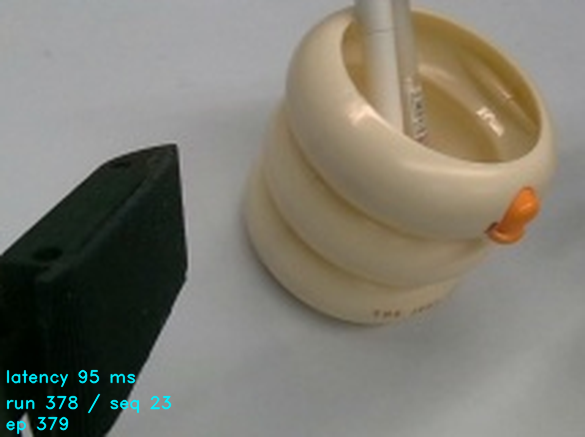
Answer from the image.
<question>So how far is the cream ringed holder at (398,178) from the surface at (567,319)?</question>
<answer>160 mm</answer>
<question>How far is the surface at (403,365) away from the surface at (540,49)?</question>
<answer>296 mm</answer>
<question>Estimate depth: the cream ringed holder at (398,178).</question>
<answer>177 mm</answer>
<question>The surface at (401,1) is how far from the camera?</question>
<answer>202 mm</answer>
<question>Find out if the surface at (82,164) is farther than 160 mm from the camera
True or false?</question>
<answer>true</answer>
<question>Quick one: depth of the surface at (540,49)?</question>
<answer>422 mm</answer>
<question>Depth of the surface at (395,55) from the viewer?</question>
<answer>205 mm</answer>
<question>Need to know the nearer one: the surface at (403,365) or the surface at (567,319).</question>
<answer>the surface at (403,365)</answer>
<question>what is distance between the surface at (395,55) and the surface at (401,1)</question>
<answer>19 mm</answer>
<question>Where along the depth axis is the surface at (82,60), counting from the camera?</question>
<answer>287 mm</answer>
